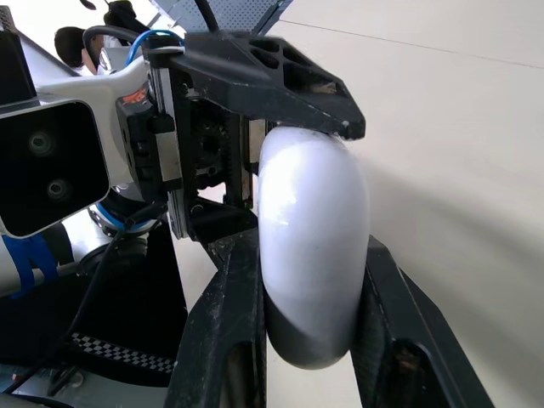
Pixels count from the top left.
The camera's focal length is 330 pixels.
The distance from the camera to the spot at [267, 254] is 6.5 cm.
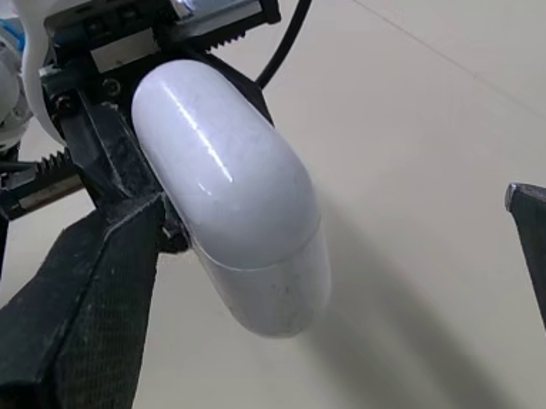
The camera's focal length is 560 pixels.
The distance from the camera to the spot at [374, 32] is 50.0 cm.
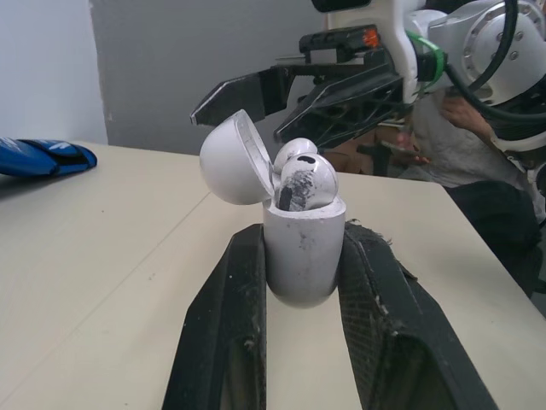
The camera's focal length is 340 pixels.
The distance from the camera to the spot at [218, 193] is 8.7 cm.
